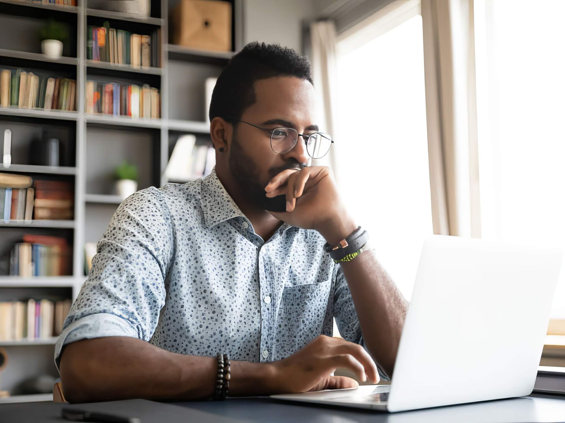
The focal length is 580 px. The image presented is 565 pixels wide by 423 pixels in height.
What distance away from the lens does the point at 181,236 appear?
1.27m

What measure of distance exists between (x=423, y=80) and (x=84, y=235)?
2075 millimetres

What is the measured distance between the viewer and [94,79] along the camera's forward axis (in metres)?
3.44

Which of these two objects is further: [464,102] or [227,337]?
[464,102]

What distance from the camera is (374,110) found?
10.6 ft

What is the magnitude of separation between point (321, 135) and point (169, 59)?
245cm

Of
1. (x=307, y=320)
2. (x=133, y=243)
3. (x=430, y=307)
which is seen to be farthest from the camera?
(x=307, y=320)

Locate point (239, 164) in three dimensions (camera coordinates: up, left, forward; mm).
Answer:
(116, 108, 1440)

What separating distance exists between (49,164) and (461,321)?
2.95 meters

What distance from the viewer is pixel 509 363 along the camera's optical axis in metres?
0.81

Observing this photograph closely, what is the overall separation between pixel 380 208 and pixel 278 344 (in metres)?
1.89

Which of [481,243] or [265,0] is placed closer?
[481,243]

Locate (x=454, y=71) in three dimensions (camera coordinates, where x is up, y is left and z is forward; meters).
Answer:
(0.59, -0.72, 2.44)

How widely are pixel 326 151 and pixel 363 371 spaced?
829 millimetres

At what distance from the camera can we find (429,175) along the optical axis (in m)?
2.52

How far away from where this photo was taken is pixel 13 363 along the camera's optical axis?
3.20m

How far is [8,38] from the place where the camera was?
130 inches

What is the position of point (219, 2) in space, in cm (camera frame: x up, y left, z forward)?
(131, 39, 362)

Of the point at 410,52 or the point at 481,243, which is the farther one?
the point at 410,52

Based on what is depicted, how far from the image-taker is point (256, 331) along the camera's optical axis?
4.17 ft

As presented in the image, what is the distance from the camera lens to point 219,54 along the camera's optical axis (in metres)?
3.61

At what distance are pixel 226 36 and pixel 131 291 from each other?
285cm

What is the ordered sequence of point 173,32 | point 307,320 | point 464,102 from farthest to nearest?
point 173,32 > point 464,102 > point 307,320
